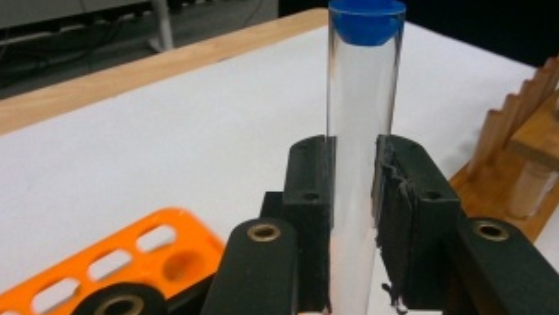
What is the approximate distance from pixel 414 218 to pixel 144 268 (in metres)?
0.14

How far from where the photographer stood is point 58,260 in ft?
0.80

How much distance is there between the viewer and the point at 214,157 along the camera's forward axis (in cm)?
31.9

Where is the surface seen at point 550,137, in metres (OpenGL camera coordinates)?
(0.145, 0.011, -0.201)

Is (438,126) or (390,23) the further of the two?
(438,126)

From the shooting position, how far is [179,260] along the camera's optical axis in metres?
0.19

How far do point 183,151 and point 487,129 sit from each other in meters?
0.23

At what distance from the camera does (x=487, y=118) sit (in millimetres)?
249

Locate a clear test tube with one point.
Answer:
(358, 185)

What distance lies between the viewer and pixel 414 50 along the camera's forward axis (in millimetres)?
493

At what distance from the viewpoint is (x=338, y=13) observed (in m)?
0.06

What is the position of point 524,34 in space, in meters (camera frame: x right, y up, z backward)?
(0.541, 0.273, -0.832)

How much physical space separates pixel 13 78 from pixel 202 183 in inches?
67.05

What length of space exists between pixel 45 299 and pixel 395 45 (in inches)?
8.73

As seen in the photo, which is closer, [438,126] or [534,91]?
[534,91]

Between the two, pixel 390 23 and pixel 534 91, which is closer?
pixel 390 23

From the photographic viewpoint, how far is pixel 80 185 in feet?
0.96

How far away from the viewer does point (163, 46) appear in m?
1.81
